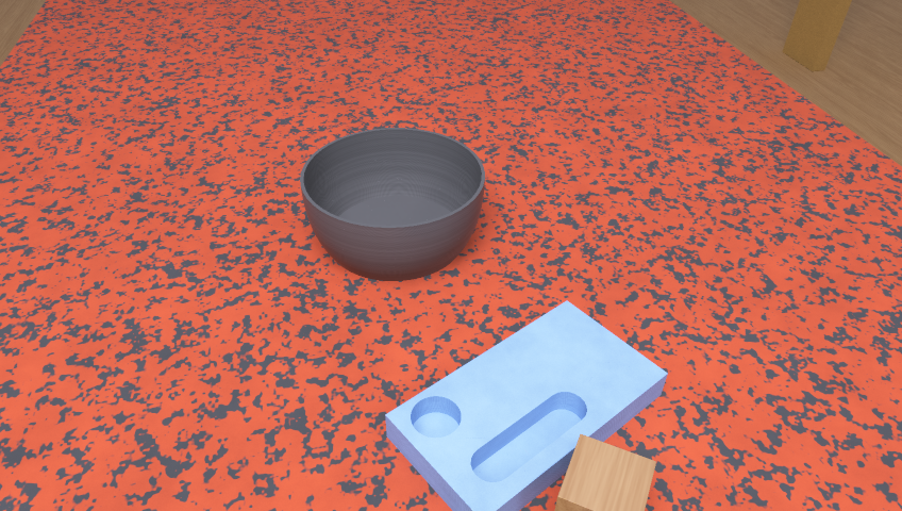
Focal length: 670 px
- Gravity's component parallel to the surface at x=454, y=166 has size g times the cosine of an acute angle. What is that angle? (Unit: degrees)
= 7
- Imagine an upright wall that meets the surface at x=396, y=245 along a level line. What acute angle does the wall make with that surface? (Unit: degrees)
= 4
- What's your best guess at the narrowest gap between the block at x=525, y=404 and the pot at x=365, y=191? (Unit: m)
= 0.112
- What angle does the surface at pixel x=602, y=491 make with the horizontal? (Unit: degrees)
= 0
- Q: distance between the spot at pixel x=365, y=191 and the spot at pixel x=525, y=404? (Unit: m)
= 0.341
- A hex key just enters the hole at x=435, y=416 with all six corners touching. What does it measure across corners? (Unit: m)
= 0.038
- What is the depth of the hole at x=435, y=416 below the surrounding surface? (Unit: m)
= 0.020
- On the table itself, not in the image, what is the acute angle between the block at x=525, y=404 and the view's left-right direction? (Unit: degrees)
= 40
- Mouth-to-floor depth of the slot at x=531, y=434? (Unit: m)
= 0.022
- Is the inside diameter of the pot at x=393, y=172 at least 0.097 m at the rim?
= Yes.
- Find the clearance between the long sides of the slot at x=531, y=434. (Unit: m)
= 0.029
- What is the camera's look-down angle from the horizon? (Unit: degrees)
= 39
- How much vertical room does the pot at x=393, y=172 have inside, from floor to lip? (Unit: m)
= 0.076
